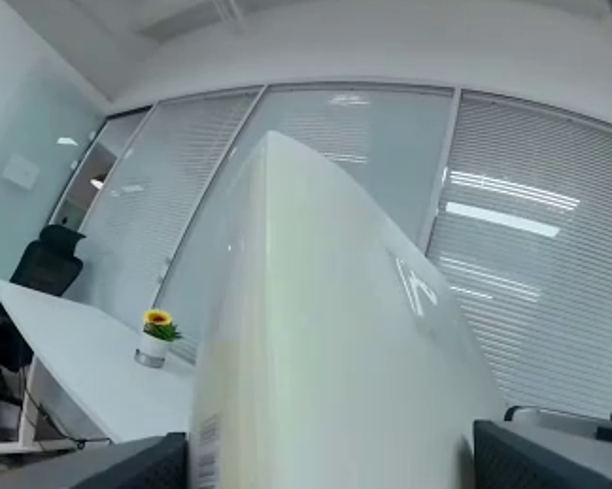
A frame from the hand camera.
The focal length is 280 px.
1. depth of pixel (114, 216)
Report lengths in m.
roughly 1.605 m
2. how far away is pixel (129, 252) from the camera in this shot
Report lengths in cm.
roughly 142.6 cm
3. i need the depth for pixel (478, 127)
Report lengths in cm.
roughly 108.1 cm
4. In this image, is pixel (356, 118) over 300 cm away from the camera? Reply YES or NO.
NO
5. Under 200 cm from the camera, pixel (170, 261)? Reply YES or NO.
YES
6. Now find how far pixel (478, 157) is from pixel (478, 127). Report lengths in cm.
roughly 17.5 cm
